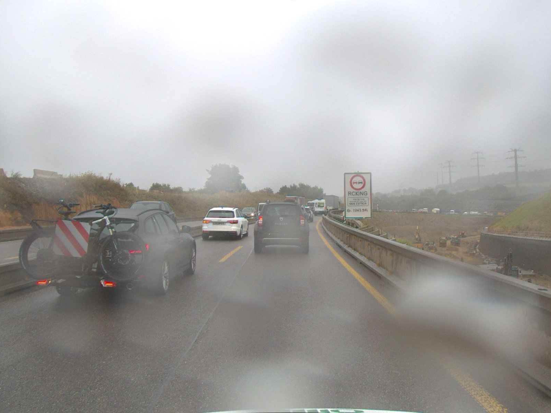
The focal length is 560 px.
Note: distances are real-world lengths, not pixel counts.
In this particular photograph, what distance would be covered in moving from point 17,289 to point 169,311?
2.07 m

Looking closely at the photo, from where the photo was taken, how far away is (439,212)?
24.4 metres

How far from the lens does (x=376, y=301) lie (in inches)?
975

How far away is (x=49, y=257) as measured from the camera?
7739 mm

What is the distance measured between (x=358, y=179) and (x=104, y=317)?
61.2 feet

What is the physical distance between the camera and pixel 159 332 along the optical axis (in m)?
7.88

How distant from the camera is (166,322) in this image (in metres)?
7.79

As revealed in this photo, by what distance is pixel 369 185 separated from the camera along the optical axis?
2518 cm

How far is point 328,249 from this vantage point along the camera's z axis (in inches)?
994

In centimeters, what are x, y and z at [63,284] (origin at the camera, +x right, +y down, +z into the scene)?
(-291, 102, 774)

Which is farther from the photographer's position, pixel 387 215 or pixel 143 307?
pixel 387 215

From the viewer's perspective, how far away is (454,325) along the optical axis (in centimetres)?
659

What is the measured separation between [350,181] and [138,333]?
60.2 ft

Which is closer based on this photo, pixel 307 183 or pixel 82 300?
pixel 82 300

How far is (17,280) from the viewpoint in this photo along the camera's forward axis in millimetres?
7591

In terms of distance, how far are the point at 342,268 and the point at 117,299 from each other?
18.1m

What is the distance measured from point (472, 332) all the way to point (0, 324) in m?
6.00

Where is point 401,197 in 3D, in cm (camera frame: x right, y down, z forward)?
(568, -40, 2494)

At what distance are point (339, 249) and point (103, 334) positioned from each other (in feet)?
59.9

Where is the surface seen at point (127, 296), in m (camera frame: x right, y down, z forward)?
(-2.12, 1.23, 8.03)
